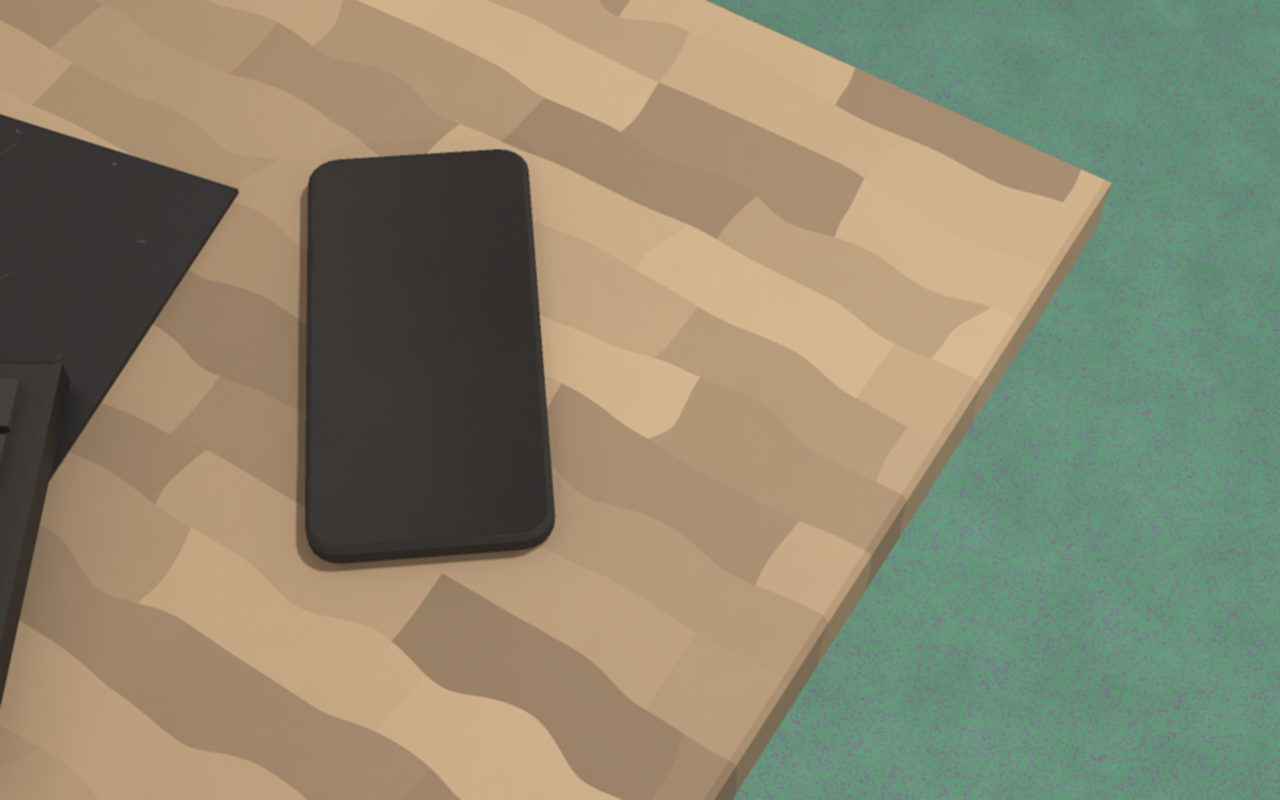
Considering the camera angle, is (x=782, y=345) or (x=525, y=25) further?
(x=525, y=25)

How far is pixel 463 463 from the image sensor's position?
0.542 m

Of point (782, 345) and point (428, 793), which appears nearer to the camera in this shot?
point (428, 793)

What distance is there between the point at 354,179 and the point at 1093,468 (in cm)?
108.0

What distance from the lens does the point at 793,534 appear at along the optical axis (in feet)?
1.769

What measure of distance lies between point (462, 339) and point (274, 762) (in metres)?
0.139

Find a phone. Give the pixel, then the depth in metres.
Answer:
(424,360), 0.562 metres

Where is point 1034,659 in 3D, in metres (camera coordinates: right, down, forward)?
(0.307, 0.202, 1.468)

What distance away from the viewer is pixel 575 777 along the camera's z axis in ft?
1.633

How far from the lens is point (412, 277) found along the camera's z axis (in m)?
0.579

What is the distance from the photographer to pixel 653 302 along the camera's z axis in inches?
23.02

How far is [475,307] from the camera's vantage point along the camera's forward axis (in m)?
0.573

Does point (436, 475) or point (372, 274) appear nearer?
point (436, 475)

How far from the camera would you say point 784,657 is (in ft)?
1.698

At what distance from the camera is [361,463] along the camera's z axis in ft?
1.778

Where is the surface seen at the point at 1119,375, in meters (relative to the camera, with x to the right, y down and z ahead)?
(0.411, -0.021, 1.619)

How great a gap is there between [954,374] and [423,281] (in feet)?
0.538

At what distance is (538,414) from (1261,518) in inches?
44.44
